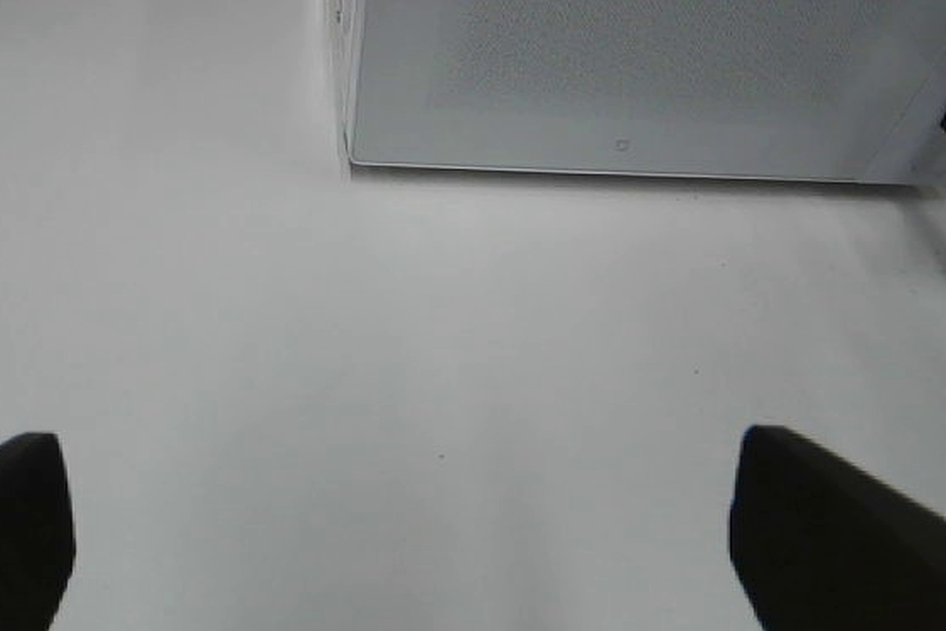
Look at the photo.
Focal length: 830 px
Operator: Is the microwave at (651,39) positioned less than 40 in from the arm's fingertips? (yes/no)
Robot: Yes
